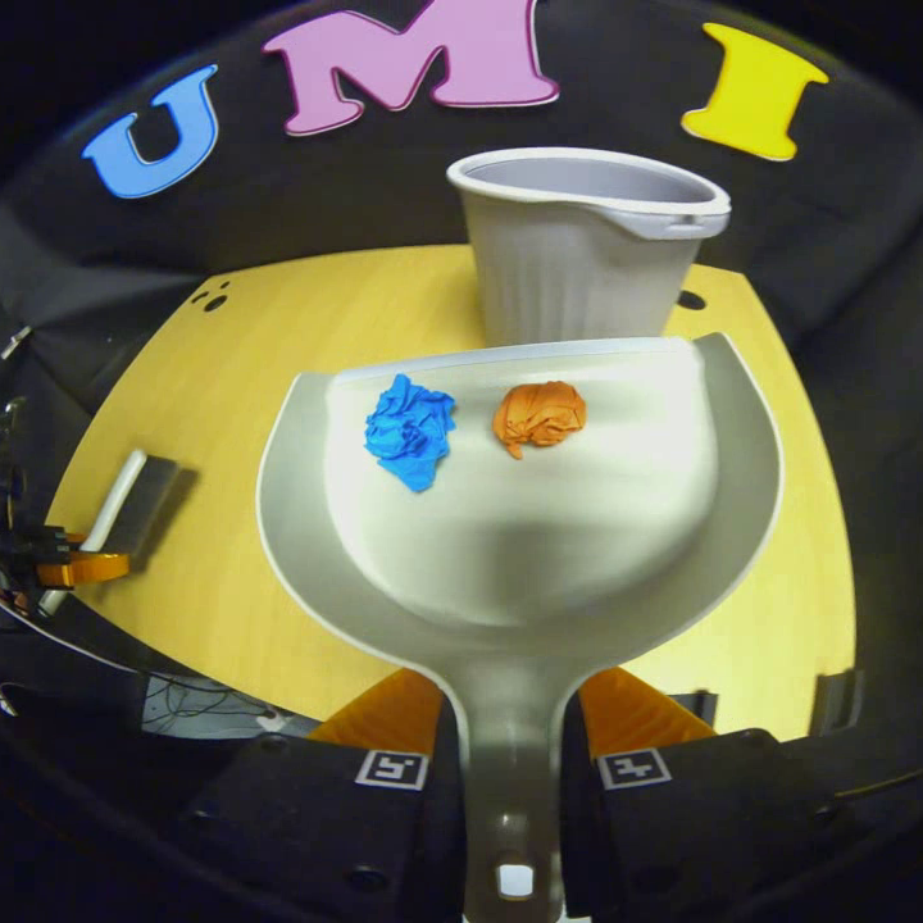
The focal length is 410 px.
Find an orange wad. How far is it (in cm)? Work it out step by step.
Position in the image: (541, 414)
Edges: (492, 431), (583, 400)
Size in the image = sqrt((583 - 492)**2 + (431 - 400)**2) = 96 px
True size ~ 3.8 cm
Depth = focal length * true size / size in the image = 410 * 3.8 / 96 = 16.2 cm
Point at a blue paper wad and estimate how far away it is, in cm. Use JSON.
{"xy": [412, 428], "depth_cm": 16.4}
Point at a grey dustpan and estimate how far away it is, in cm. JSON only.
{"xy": [521, 553], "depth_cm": 14.9}
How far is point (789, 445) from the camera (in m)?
0.23
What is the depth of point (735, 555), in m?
0.12
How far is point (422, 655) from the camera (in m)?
0.12
